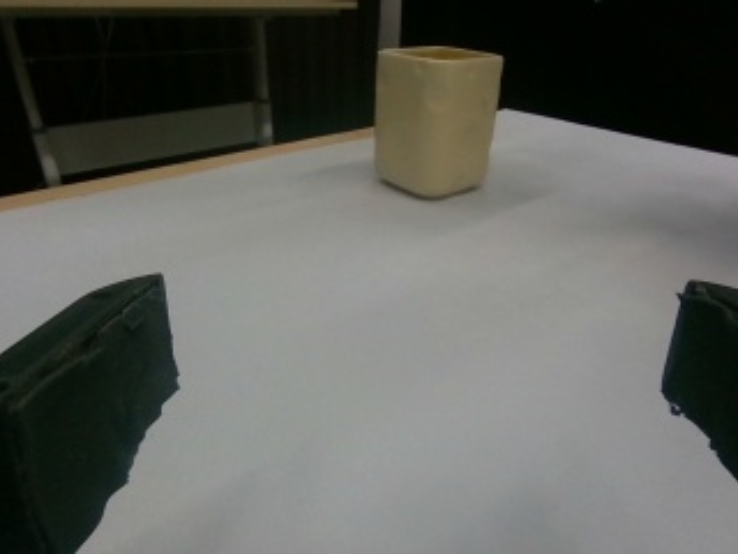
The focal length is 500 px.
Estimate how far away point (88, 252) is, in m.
0.330
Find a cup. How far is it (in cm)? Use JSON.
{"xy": [437, 116], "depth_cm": 38.9}
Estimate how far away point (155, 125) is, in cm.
170.8
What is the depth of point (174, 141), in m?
1.777
